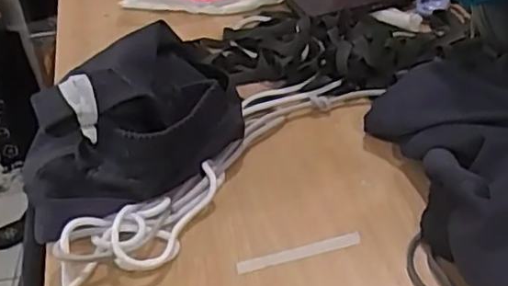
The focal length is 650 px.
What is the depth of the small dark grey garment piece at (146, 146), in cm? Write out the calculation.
Opposite edges: (29, 206), (226, 74)
True size ≈ 21.7 cm
Size in the image = √((226 − 29)² + (206 − 74)²) = 237 px
Distance from the camera = focal length × true size ÷ size in the image = 650 × 21.7 ÷ 237 = 59.5 cm
